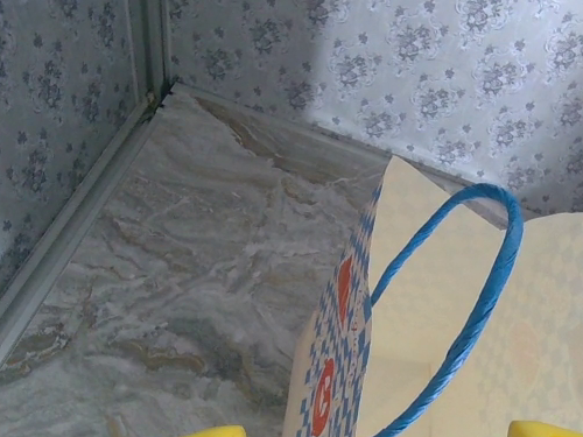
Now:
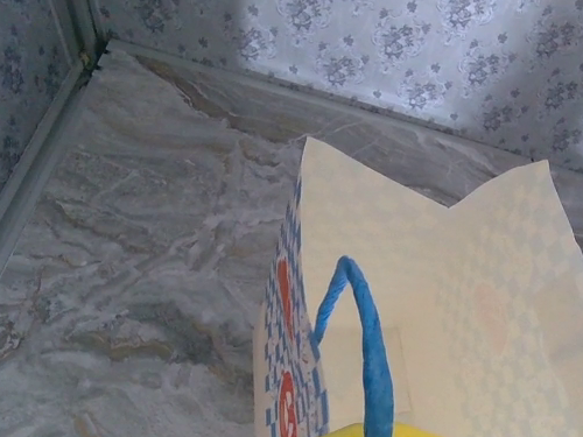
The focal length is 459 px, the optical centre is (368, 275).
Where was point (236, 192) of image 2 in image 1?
[275, 225]
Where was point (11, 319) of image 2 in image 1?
[61, 321]
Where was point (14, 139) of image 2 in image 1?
[82, 162]
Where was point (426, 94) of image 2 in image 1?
[455, 152]
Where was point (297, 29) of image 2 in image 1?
[344, 86]
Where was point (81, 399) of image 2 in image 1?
[115, 401]
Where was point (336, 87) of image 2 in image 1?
[373, 139]
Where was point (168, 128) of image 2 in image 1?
[219, 163]
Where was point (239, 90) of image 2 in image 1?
[285, 134]
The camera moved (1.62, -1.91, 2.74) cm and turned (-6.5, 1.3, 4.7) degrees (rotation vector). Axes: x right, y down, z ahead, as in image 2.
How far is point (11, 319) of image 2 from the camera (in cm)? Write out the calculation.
Same point in image 1: (61, 321)
Lens distortion: too large to triangulate
Depth by eye ≈ 39.0 cm
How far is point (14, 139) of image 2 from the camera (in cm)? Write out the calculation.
Same point in image 1: (82, 162)
Lens distortion: small
Without the rotation = (82, 162) rotated by (6.5, -1.3, -4.7) degrees = (47, 129)
Parallax in x = 47 - 14 = 33 px
Pixels from centre = 47 - 368 = -321 px
Depth = (focal length × move right - pixels from centre × move ahead) / parallax = (459 × 1.62 - (-321) × 2.74) / 33 = (743.58 - (-879.54)) / 33 = 1623.12 / 33 = 49.2 cm
